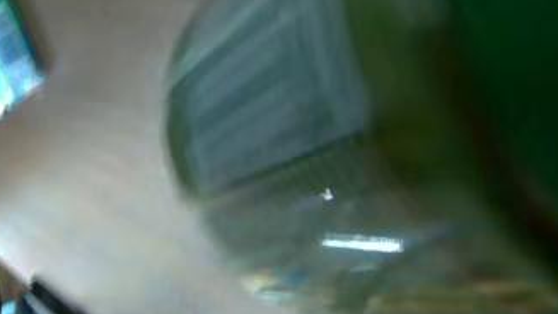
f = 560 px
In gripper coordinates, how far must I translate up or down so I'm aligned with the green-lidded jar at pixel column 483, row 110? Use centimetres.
up 2.5 centimetres

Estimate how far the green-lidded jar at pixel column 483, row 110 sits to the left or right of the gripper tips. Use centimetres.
right 4.2 centimetres

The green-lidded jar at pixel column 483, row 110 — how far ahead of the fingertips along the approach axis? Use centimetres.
about 1.7 centimetres

